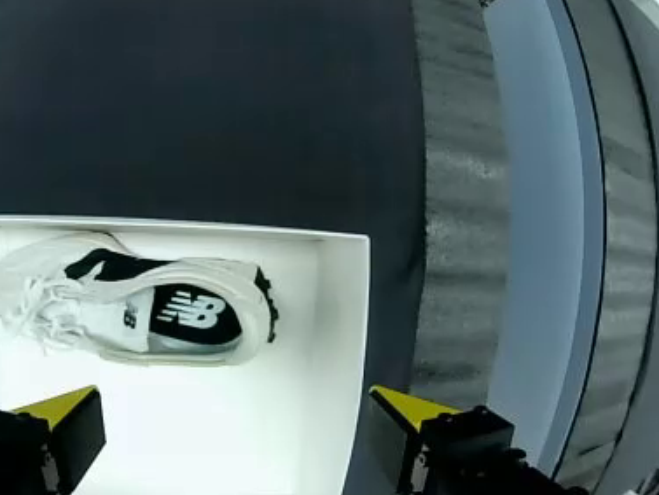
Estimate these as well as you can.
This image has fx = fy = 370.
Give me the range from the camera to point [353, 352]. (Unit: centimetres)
24.3
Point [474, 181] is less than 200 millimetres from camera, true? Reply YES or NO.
NO
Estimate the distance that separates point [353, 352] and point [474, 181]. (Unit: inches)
10.9
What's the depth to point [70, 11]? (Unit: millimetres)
306
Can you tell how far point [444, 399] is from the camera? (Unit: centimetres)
40.9
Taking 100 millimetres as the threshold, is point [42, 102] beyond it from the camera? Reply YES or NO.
YES
